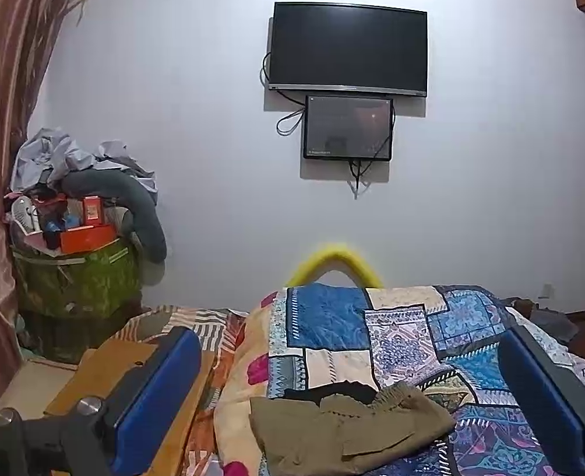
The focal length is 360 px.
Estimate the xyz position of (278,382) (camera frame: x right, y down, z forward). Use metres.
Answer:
(-0.037, 0.306, 0.720)

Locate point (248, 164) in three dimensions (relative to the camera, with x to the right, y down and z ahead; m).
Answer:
(-0.211, -0.340, 1.652)

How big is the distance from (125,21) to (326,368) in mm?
1913

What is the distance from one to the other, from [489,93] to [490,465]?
1697 mm

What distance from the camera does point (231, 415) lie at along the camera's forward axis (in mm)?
625

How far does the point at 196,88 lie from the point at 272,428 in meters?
1.527

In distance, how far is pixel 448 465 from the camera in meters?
0.394

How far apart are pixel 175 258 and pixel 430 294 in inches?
50.45

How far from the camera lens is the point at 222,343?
40.28 inches

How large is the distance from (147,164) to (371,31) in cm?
125.0

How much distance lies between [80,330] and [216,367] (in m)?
0.973

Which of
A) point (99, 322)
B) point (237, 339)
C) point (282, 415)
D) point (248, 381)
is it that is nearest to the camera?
point (282, 415)

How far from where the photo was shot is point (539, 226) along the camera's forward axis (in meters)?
1.633

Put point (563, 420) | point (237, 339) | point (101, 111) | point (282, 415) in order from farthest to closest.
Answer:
point (101, 111), point (237, 339), point (282, 415), point (563, 420)

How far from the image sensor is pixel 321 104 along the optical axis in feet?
4.918

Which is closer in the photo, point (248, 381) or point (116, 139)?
point (248, 381)

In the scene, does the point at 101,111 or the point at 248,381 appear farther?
the point at 101,111

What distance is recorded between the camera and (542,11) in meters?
1.347

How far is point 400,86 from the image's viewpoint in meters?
1.463

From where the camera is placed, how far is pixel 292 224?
1700 millimetres

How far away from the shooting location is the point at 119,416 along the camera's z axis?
8.1cm

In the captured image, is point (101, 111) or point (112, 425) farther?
point (101, 111)

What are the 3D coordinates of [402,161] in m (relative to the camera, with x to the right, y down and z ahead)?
(0.512, -0.363, 1.603)
